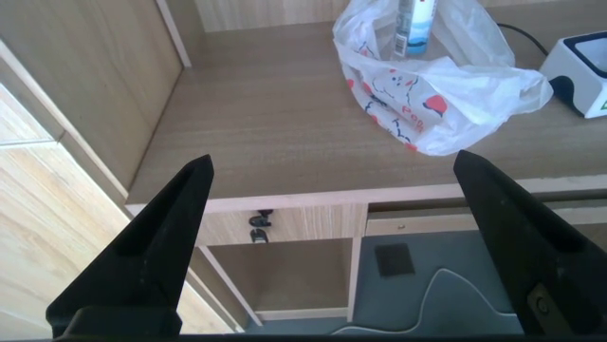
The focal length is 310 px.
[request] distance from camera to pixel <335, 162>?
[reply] Approximately 41.7 cm.
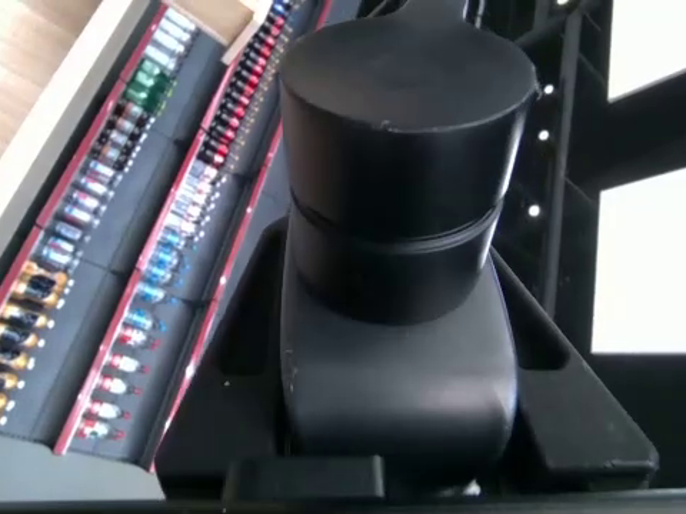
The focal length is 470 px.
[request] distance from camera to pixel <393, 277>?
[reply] Approximately 6.9 cm.
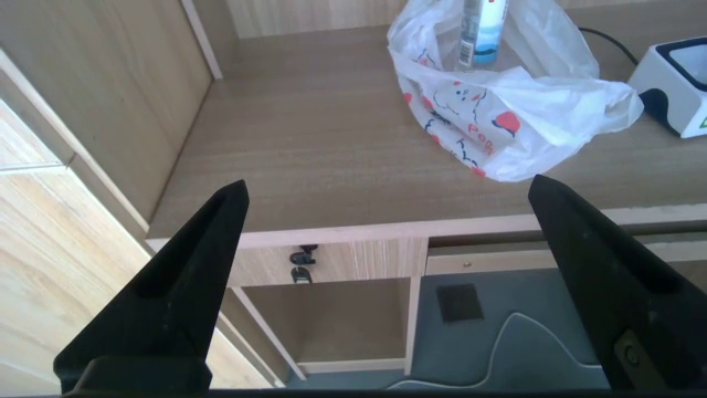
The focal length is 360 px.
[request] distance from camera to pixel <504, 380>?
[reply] Approximately 91.9 cm.
